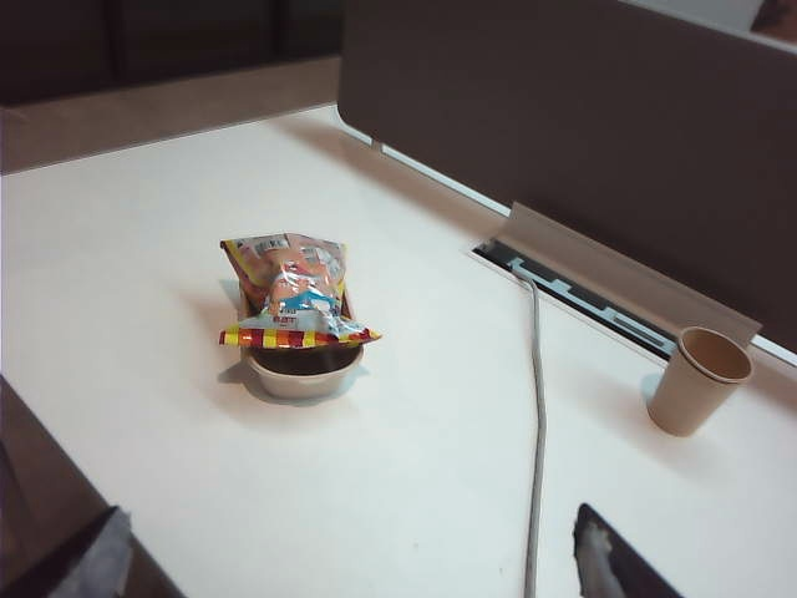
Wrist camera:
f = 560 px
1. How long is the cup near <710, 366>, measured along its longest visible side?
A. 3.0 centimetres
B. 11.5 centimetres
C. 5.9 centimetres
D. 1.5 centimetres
B.
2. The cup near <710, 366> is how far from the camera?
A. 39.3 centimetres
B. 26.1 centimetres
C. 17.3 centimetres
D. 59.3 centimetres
D.
